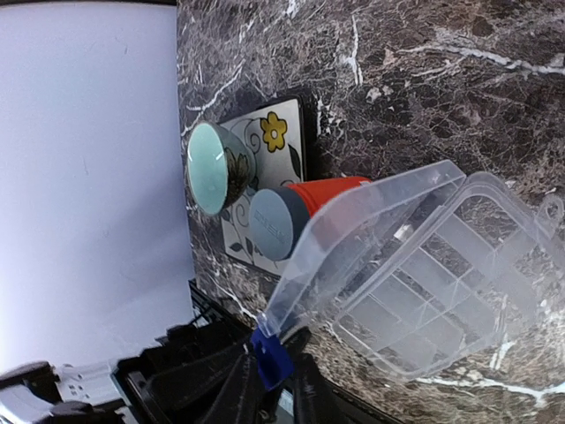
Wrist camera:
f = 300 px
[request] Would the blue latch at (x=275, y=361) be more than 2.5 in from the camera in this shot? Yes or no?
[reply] Yes
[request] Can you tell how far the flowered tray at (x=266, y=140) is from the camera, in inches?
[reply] 14.2
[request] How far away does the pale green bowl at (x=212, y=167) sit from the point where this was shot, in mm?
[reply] 402
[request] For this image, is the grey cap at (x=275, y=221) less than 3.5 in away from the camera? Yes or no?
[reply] No
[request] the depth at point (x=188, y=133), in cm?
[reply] 59.4
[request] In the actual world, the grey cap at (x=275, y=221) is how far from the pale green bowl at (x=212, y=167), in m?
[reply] 0.228
